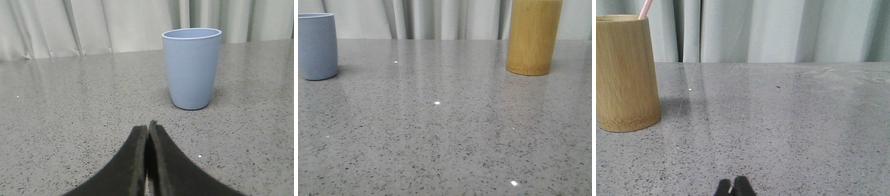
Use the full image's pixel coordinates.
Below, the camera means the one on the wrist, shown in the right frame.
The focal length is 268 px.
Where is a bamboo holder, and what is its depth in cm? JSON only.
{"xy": [618, 71], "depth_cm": 29.6}
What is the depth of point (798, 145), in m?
0.31
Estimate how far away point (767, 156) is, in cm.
28.8
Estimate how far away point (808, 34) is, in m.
0.66
